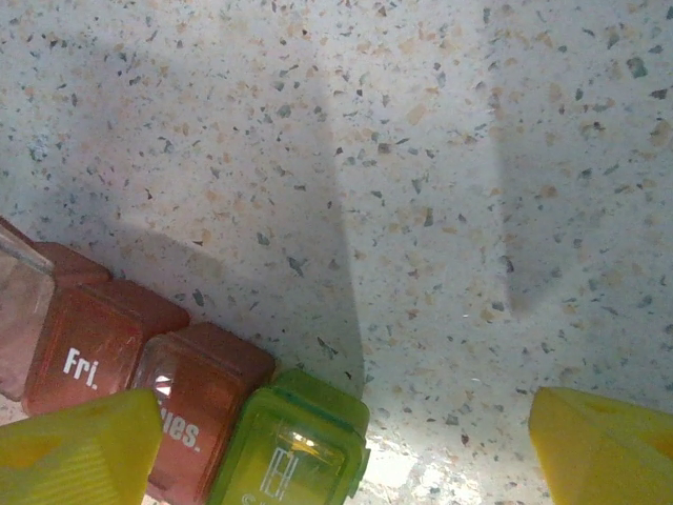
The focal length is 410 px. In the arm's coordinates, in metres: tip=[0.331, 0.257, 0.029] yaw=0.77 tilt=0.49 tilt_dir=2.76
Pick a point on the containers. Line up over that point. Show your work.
Containers: pixel (163, 399)
Where the gripper would land: (344, 409)
Gap right in the image: about -0.043 m
Gap up in the image: about 0.001 m
Image right, in the arm's axes = (cos(yaw), sin(yaw)) = (cos(0.77), sin(0.77)) = (0.718, 0.696)
Image up, in the arm's axes = (-sin(yaw), cos(yaw)) = (-0.696, 0.718)
Move = gap right * image right + gap up * image up = -0.043 * (0.718, 0.696) + 0.001 * (-0.696, 0.718) = (-0.032, -0.029) m
Goal = tip + move = (0.331, 0.257) + (-0.032, -0.029) = (0.299, 0.228) m
Length of the move = sqrt((-0.032)^2 + (-0.029)^2) = 0.043 m
Lined up before the move (within 0.02 m)? 0.043 >= 0.02, so no
